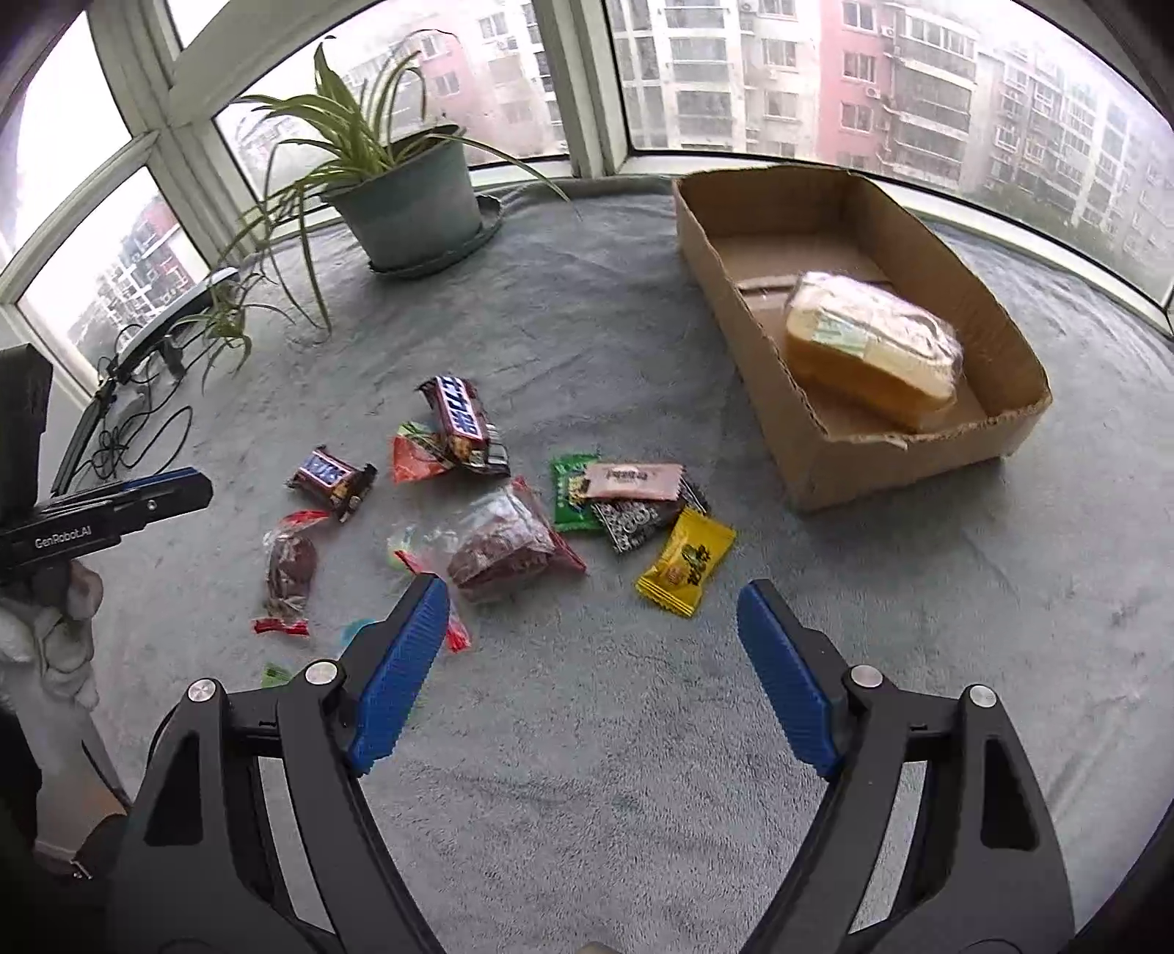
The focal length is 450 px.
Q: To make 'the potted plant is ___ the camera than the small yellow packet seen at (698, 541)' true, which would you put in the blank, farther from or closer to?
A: Farther from.
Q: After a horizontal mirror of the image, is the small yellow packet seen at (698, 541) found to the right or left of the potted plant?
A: Left.
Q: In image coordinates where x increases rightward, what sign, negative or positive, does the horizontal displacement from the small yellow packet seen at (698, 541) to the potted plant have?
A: Negative.
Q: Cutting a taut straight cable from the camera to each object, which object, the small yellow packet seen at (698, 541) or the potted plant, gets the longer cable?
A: The potted plant.
